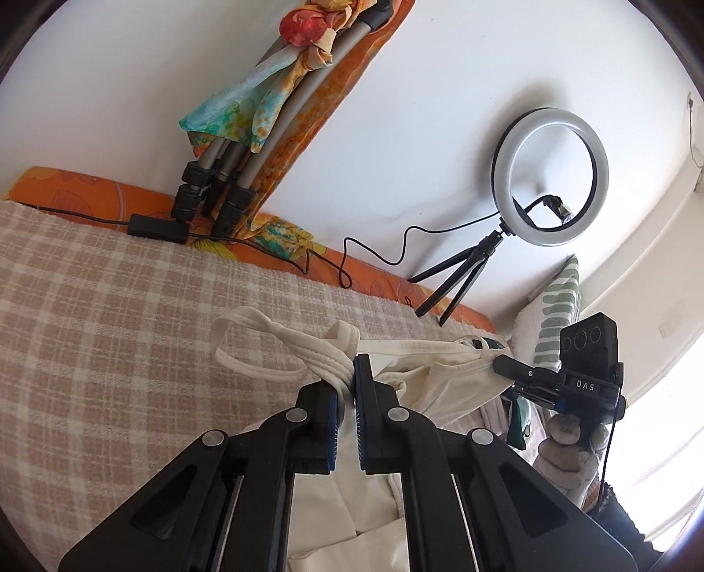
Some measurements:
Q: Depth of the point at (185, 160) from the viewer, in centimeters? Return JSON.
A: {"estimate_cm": 24.3}
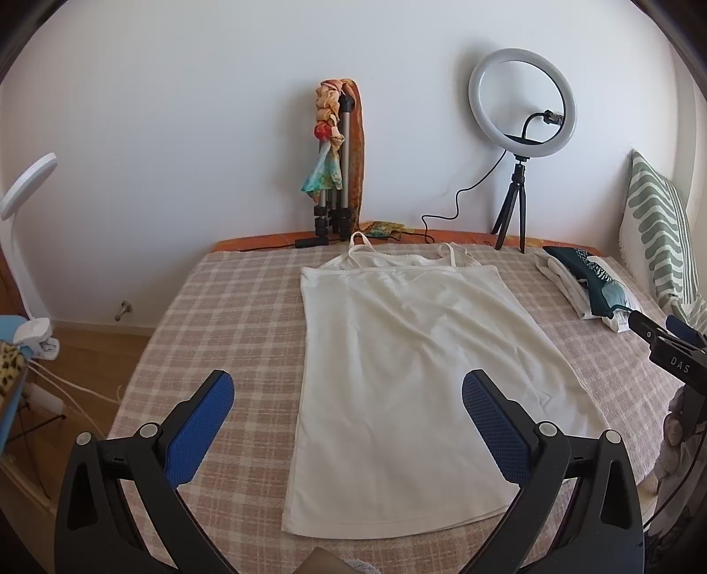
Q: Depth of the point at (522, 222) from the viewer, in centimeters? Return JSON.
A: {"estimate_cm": 52.4}
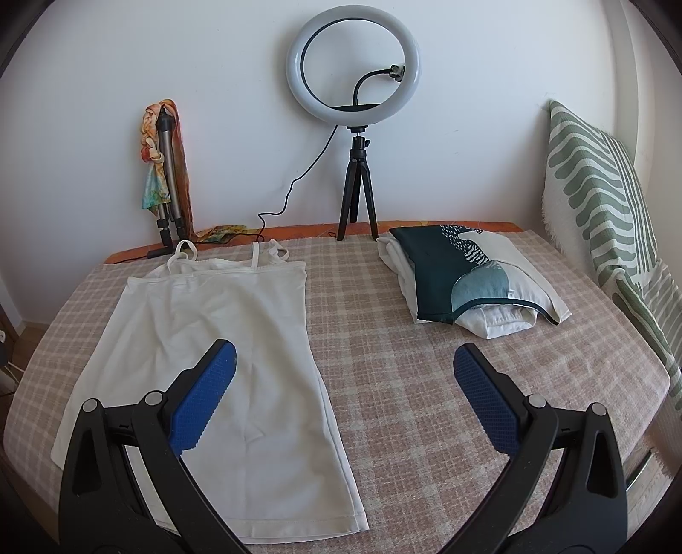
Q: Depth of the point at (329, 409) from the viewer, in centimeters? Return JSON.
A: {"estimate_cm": 21.9}
